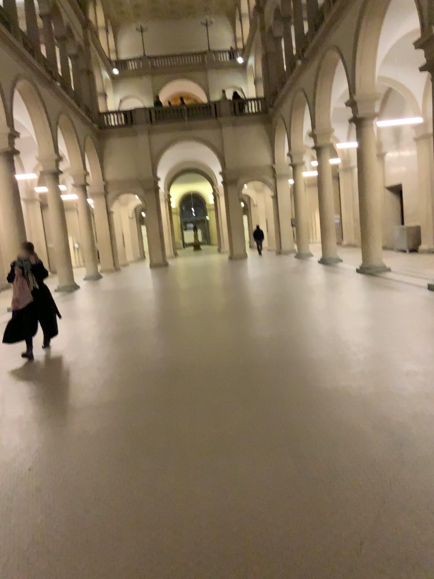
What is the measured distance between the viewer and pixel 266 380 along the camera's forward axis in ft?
16.3

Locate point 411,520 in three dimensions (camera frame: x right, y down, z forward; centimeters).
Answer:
(102, 124, 251)

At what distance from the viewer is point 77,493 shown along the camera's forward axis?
10.1ft

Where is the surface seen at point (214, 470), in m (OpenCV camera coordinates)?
(-0.01, 1.25, 3.21)

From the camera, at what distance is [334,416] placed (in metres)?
3.91

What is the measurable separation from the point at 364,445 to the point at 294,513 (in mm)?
944

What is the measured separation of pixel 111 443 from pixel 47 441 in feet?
1.92

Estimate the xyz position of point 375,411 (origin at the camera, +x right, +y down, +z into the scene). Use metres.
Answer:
(1.30, 1.05, 3.93)

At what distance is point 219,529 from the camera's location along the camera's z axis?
2574 millimetres

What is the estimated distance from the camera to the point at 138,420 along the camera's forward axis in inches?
166

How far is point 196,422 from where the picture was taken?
4.04 meters

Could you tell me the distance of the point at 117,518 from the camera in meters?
2.77

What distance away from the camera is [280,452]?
3.38 metres

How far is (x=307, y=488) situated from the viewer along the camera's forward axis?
289 centimetres
